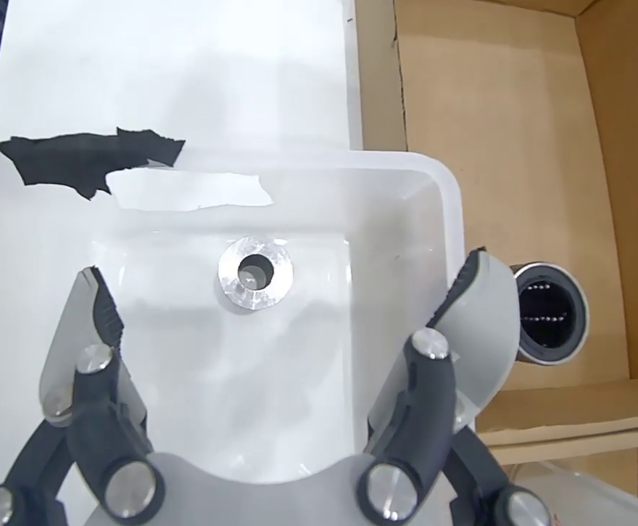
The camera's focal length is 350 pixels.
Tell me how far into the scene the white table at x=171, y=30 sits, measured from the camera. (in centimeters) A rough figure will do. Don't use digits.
Twenty-three centimetres.

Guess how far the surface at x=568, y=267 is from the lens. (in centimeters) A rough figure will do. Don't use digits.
Twenty-seven centimetres.

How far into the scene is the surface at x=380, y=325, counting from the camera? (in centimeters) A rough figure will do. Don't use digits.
Twenty-one centimetres.

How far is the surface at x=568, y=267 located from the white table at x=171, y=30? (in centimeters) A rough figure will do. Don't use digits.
Thirty-four centimetres.

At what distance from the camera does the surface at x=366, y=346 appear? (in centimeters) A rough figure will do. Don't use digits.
Twenty-three centimetres.

